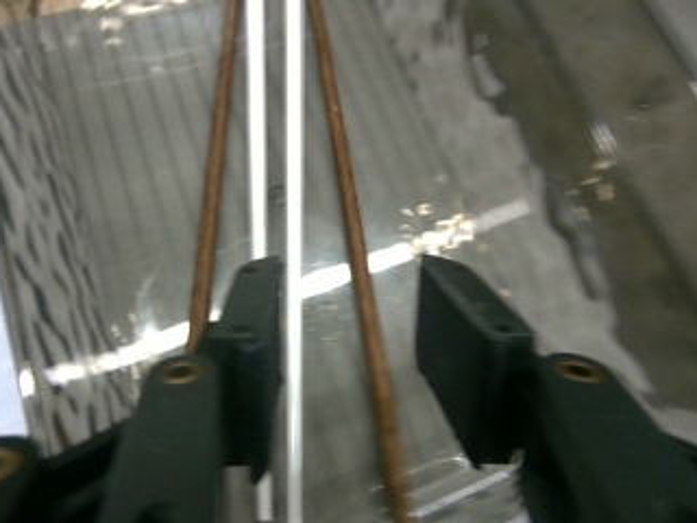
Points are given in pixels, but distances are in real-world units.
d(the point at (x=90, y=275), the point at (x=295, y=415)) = 8.8 cm
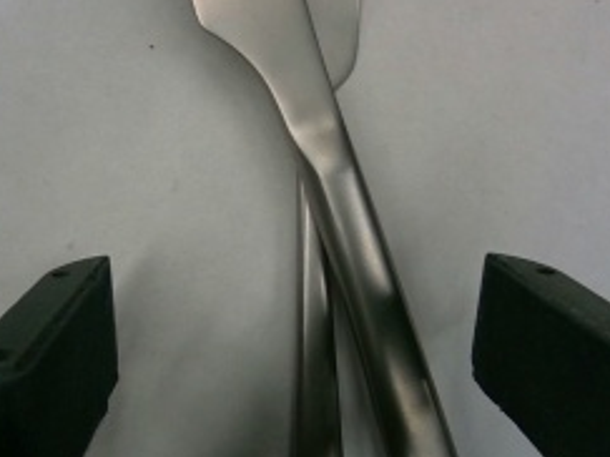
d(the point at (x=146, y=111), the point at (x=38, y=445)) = 7.2 cm
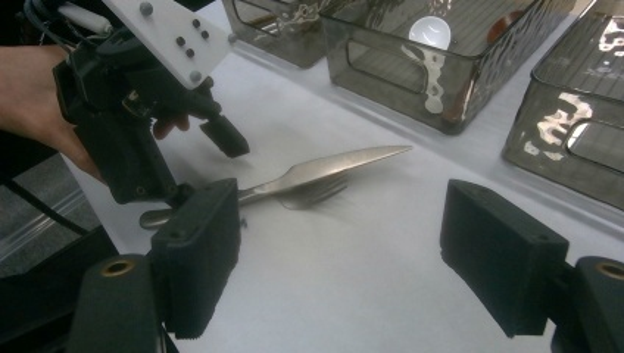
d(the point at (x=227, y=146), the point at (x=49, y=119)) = 12.2 cm
